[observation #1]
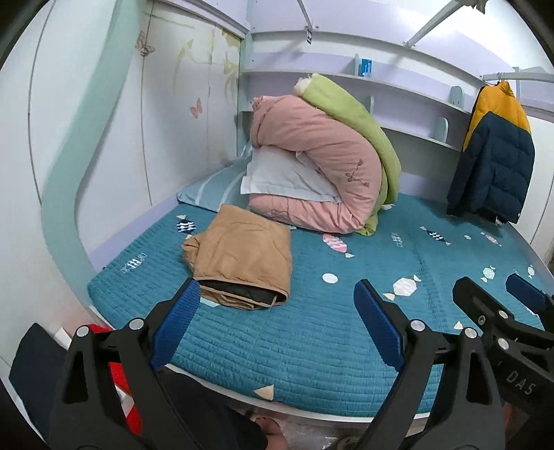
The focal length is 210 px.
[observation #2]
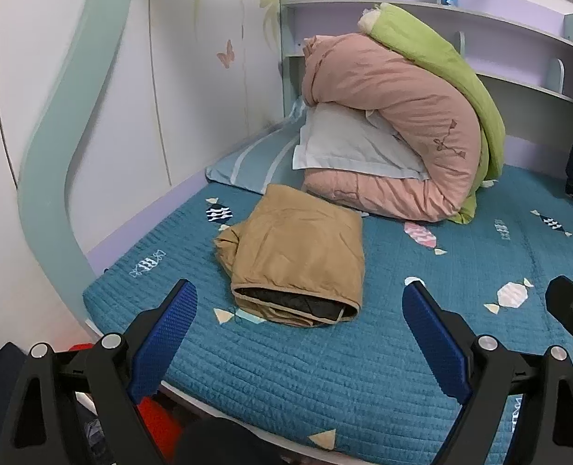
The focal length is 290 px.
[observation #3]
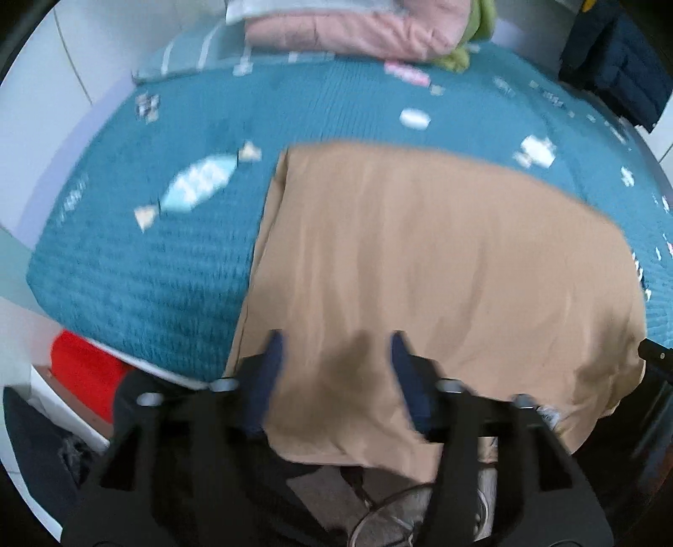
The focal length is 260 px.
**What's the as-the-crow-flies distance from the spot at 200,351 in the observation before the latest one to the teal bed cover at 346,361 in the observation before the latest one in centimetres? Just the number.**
23

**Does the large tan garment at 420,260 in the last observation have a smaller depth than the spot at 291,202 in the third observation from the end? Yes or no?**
Yes

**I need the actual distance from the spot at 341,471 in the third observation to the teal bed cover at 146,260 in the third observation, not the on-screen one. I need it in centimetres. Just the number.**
59

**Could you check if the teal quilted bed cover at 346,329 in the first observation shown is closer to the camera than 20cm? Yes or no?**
No

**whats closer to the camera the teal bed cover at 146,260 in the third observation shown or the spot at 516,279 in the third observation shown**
spot at 516,279 in the third observation shown

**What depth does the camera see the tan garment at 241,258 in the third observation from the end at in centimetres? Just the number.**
48

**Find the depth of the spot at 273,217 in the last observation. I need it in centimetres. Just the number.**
21

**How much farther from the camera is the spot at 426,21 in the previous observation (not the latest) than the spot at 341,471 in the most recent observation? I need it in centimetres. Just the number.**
30

